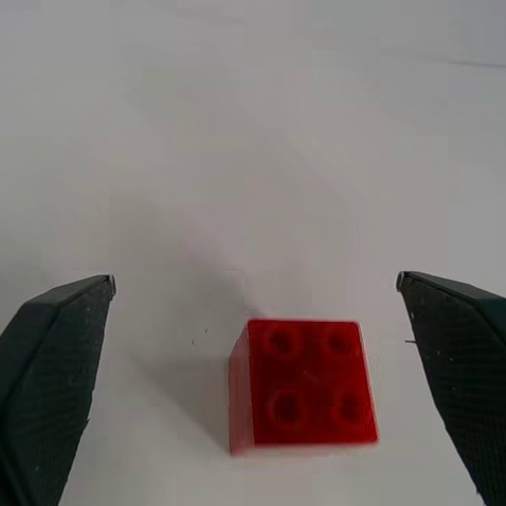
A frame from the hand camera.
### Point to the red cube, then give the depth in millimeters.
(307, 384), 104 mm

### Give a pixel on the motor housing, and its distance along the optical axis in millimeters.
No motor housing in view, so I can't say.

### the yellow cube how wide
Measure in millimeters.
I'd need a view that shows the yellow cube, and this one doesn't.

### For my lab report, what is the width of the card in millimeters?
There isn't a card in this view.

